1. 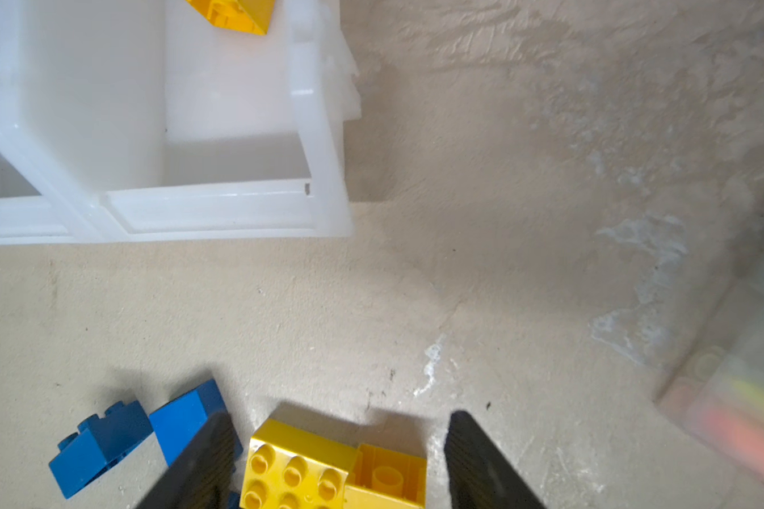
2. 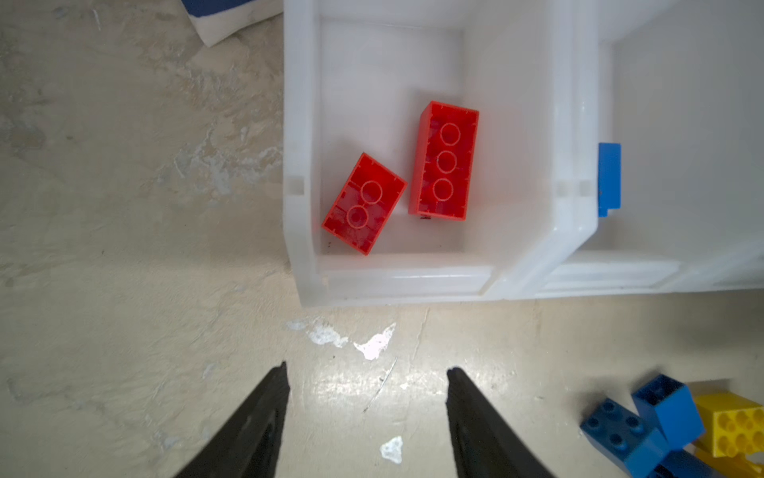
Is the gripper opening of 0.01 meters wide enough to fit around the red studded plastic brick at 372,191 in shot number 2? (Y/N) N
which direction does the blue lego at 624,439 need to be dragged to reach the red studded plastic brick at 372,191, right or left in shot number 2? left
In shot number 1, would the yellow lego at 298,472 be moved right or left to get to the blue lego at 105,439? left
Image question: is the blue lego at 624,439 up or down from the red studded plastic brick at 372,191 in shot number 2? down
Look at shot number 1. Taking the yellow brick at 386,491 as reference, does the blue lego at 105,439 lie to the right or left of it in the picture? left
